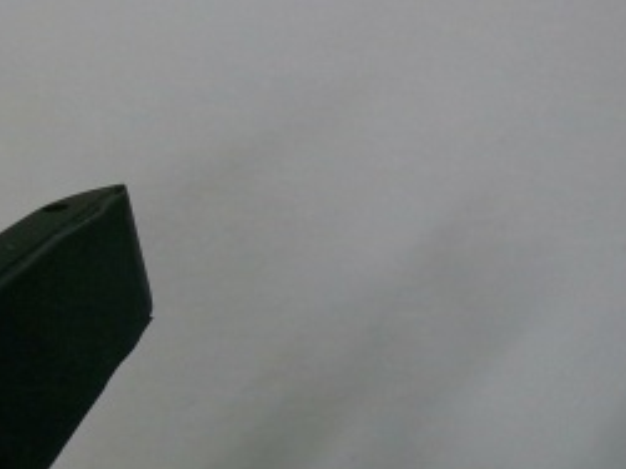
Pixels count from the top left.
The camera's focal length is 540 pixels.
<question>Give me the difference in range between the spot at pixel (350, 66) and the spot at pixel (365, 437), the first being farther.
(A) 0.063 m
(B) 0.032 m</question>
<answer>A</answer>
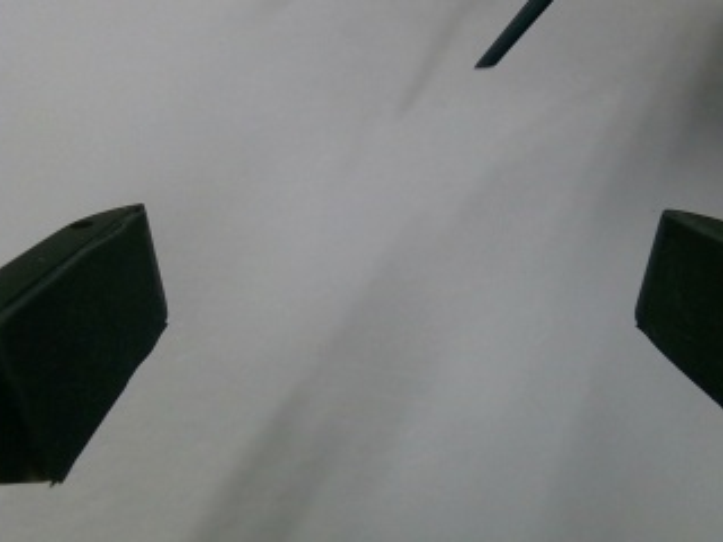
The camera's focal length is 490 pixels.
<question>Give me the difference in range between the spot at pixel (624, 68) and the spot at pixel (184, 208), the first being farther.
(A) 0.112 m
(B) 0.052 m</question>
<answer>B</answer>
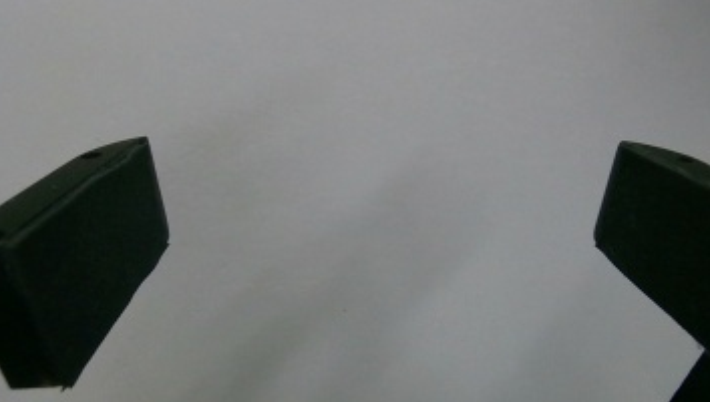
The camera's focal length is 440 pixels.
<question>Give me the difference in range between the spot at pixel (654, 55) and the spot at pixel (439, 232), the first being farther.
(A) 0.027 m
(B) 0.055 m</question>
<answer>B</answer>
